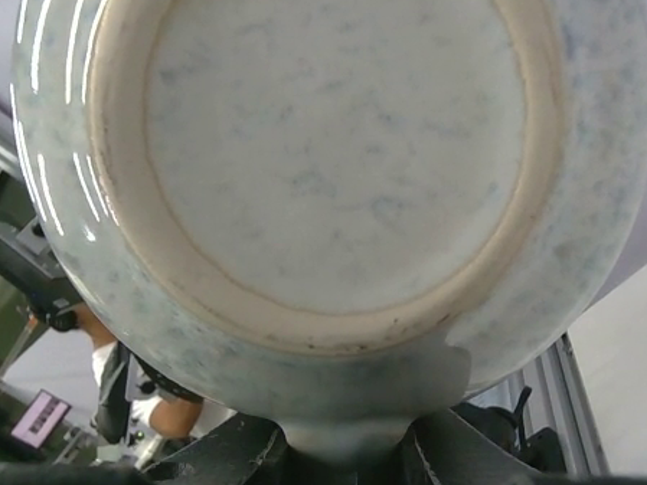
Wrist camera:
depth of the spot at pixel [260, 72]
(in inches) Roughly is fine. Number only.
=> 3
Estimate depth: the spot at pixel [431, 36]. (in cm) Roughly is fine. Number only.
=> 8
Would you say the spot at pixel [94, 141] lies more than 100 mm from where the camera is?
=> No.
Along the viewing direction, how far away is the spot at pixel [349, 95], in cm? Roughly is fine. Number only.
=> 8
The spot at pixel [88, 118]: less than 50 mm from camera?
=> No.
